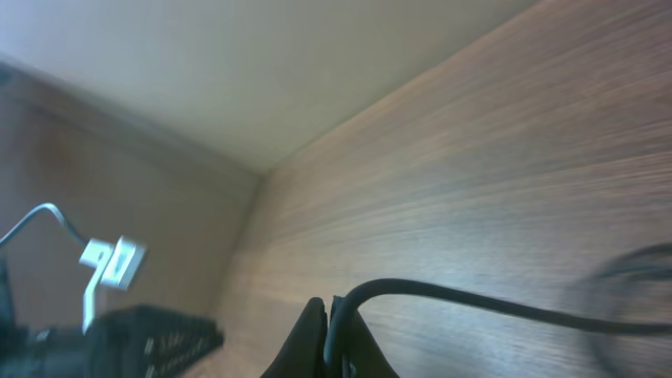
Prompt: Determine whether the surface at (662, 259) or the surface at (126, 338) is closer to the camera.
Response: the surface at (662, 259)

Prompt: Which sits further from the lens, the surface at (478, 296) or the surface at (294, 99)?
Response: the surface at (294, 99)

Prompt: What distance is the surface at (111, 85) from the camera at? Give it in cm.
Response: 86.1 cm

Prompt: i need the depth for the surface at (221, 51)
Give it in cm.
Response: 63.6 cm

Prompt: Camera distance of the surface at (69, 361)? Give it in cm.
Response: 25.5 cm

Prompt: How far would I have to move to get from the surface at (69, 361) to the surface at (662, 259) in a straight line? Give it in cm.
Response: 41.2 cm

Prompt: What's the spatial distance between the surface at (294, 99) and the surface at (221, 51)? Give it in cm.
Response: 16.5 cm

